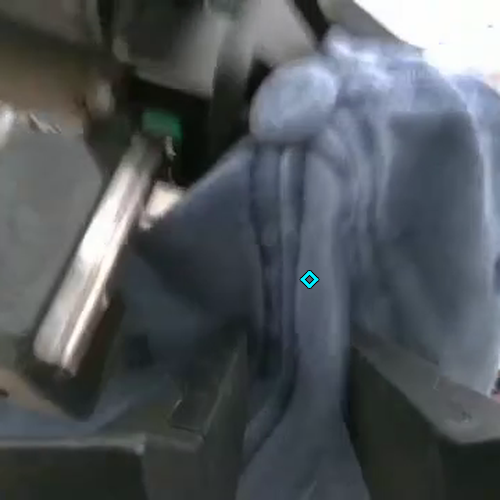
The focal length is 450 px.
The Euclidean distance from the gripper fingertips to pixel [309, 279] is 1 inch.
